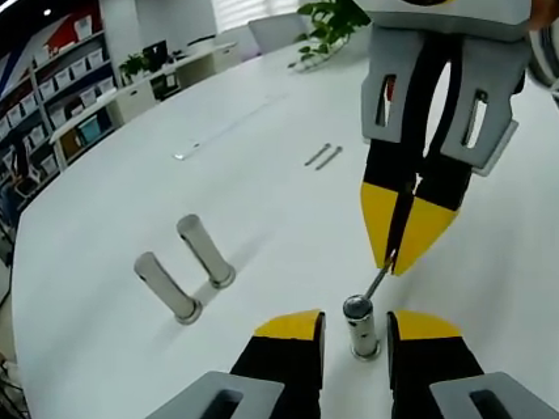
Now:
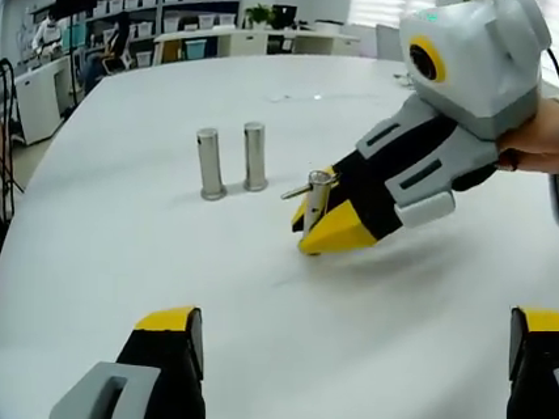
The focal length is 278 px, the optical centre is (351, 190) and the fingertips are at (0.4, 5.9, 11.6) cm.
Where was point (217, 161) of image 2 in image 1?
[171, 280]
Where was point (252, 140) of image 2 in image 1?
[192, 238]
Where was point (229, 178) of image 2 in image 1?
[193, 286]
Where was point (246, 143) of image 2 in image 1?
[189, 245]
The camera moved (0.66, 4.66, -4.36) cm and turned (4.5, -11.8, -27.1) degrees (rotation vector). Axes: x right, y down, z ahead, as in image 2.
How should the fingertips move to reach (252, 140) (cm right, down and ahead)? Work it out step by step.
Match in image 1: (192, 238)
Lens distortion: noticeable, but triangulation still works here
Corrected for the turn = (192, 238) rotated by (-4.5, 11.8, 27.1) degrees = (250, 196)
Parallax in y = 196 - 140 = 56 px
Pixels from centre = 196 - 190 = 6 px
Depth = (focal length * move down - pixels from centre * move ahead) / parallax = (278 * 4.66 - 6 * (-4.36)) / 56 = (1295.48 - (-26.16)) / 56 = 1321.64 / 56 = 23.6 cm
Right of the camera ≈ -8.9 cm
Down from the camera ≈ -4.5 cm
Offset = (right, down, depth) - fingertips = (-8.9, -4.5, 23.6) - (0.4, 5.9, 11.6) = (-9.3, -10.4, 12.0) cm
Would closing now pinch that exact spot? no
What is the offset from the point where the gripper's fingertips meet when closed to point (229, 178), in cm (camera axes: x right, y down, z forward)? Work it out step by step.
Match in image 1: (193, 286)
Lens distortion: noticeable, but triangulation still works here
Corrected for the turn = (193, 286) rotated by (-4.5, 11.8, 27.1) degrees = (230, 235)
Parallax in y = 235 - 178 = 57 px
Pixels from centre = 235 - 190 = 45 px
Depth = (focal length * move down - pixels from centre * move ahead) / parallax = (278 * 4.66 - 45 * (-4.36)) / 57 = (1295.48 - (-196.2)) / 57 = 1491.68 / 57 = 26.2 cm
Right of the camera ≈ -12.4 cm
Down from the camera ≈ -1.2 cm
Offset = (right, down, depth) - fingertips = (-12.4, -1.2, 26.2) - (0.4, 5.9, 11.6) = (-12.8, -7.1, 14.6) cm
Would closing now pinch that exact spot? no
